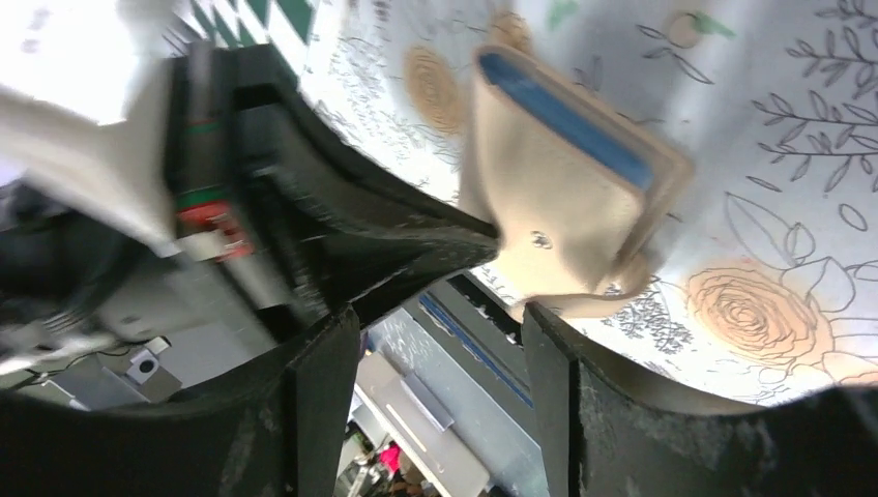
Does the extended centerline of the gripper come within 1 in of the card holder @ (575,180)? Yes or no?
Answer:
No.
what is distance of the card holder @ (575,180) to the camera
Measure in inches.
Answer:
5 in.
